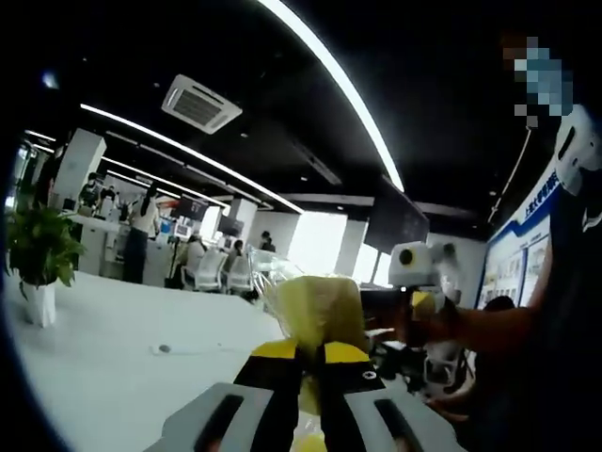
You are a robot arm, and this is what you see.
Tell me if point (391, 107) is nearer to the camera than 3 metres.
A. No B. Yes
B.
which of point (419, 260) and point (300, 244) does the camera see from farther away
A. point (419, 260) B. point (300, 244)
B.
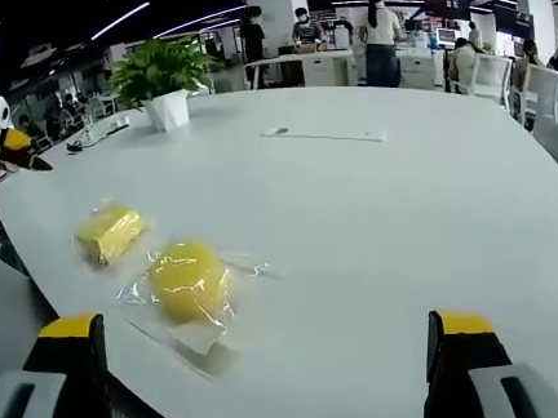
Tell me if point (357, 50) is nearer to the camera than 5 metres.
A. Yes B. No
A.
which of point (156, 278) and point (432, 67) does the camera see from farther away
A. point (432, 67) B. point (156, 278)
A.
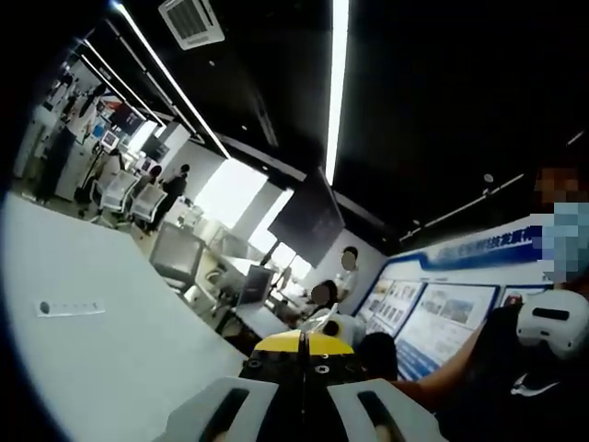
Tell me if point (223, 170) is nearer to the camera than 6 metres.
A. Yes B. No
A.
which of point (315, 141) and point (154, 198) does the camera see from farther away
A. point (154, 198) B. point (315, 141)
B.
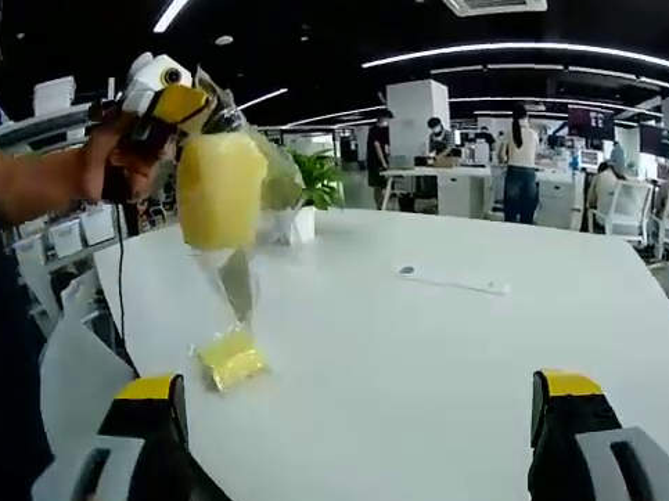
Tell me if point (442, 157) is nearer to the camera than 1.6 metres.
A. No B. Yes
A.
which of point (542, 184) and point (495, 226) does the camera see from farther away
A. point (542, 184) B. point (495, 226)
A.
